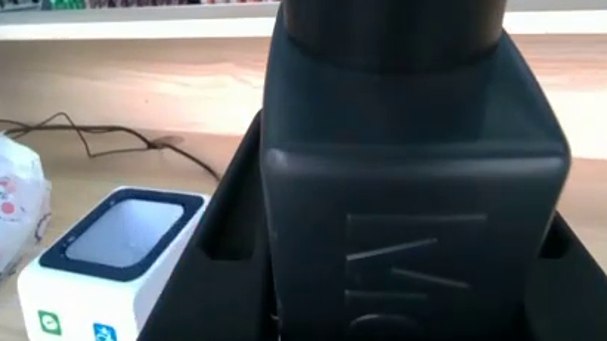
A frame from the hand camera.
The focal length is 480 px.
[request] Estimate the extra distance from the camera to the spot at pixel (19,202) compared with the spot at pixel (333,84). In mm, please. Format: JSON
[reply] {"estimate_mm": 402}
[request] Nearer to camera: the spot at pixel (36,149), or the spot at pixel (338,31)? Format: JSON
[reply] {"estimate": "spot at pixel (338,31)"}
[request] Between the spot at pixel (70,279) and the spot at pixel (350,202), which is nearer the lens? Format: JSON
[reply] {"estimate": "spot at pixel (350,202)"}
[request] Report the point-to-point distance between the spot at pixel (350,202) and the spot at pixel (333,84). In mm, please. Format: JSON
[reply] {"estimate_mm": 17}
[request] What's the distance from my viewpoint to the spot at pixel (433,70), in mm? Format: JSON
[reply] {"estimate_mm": 65}
